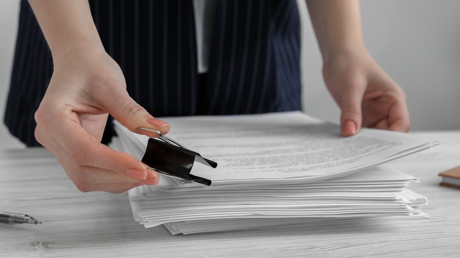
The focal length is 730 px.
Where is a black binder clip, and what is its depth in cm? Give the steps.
Location: (173, 158)
Edge pixels: (137, 129), (210, 180)
Apparent size = sqrt((210 - 137)^2 + (180 - 129)^2) = 89 px
Actual size ≈ 6.1 cm
Depth = focal length * actual size / apparent size = 730 * 6.1 / 89 = 50.0 cm
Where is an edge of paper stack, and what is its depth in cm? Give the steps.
Location: (276, 175)
Edge pixels: (130, 191), (413, 177)
Apparent size = sqrt((413 - 130)^2 + (191 - 177)^2) = 283 px
Actual size ≈ 20.9 cm
Depth = focal length * actual size / apparent size = 730 * 20.9 / 283 = 53.9 cm
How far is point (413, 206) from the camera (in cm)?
54.0
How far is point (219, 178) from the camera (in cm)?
50.3
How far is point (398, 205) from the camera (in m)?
0.52
